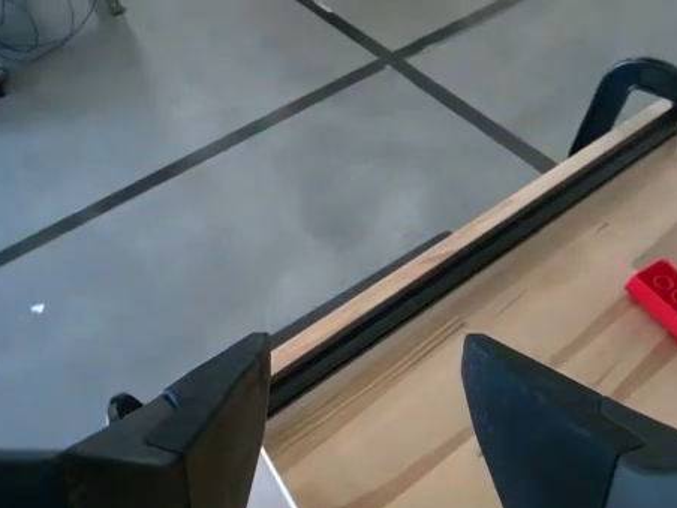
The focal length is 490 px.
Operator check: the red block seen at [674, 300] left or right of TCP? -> Right.
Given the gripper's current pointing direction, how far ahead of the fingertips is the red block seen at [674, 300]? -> Approximately 228 mm.
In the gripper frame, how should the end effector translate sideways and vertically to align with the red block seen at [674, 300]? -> 241 mm to the right and 82 mm down.
